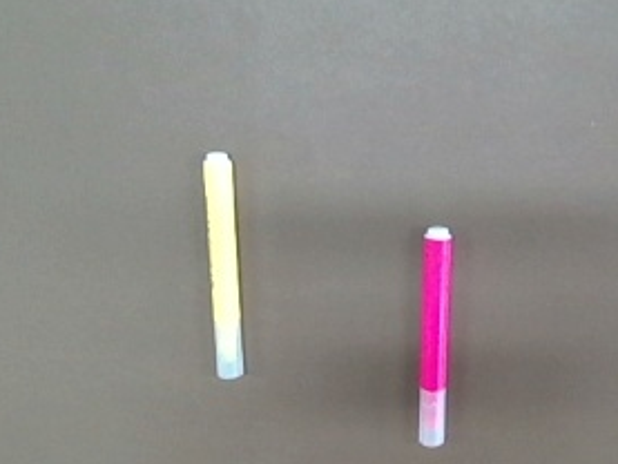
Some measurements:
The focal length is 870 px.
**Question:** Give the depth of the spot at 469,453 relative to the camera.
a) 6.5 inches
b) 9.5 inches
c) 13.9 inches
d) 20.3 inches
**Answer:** d)

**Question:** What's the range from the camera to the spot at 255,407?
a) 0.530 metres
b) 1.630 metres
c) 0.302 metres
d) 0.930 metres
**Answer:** a)

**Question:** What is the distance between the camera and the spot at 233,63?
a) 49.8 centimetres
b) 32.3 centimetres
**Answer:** a)

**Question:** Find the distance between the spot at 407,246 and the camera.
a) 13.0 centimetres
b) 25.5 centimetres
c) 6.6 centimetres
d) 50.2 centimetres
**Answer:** d)

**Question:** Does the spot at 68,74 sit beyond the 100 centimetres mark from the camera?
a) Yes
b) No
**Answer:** b)

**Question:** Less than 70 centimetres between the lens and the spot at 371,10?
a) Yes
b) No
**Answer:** a)

